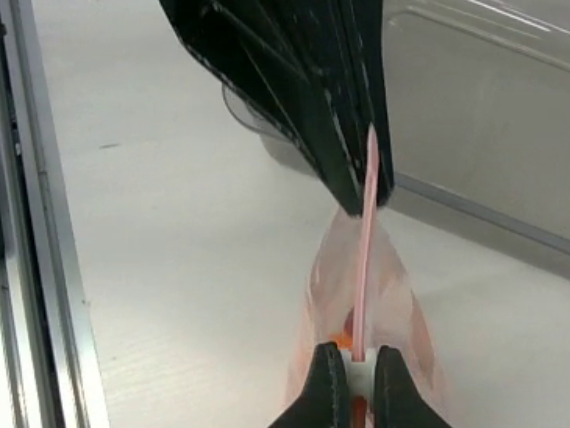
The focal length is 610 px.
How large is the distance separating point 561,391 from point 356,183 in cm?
36.2

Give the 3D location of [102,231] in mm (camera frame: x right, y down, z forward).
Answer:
(-145, 16, 518)

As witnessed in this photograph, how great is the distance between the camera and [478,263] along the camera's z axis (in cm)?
48.9

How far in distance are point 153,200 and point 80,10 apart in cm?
22.0

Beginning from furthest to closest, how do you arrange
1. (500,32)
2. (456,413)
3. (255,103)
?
(500,32) > (456,413) > (255,103)

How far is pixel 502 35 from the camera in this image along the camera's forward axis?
59.3 centimetres

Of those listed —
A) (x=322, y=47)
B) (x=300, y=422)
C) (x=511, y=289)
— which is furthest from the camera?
(x=511, y=289)

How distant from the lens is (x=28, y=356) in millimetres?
473

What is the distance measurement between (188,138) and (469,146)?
0.810 ft

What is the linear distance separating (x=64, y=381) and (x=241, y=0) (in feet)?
1.224

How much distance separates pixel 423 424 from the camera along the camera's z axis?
9.1 cm

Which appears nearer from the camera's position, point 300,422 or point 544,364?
point 300,422

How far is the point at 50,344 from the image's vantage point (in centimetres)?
47.9

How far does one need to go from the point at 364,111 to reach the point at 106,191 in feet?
1.344

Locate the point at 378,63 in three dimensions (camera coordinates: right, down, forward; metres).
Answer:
(0.024, -0.038, 0.159)

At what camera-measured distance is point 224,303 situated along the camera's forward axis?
19.02 inches

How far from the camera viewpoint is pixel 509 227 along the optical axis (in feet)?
1.361

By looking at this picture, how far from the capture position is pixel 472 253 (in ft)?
1.617

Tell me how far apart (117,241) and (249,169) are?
0.122m

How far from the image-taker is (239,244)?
506 mm

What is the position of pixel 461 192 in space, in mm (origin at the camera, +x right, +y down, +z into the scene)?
(153, -19, 519)

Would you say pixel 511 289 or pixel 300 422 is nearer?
pixel 300 422
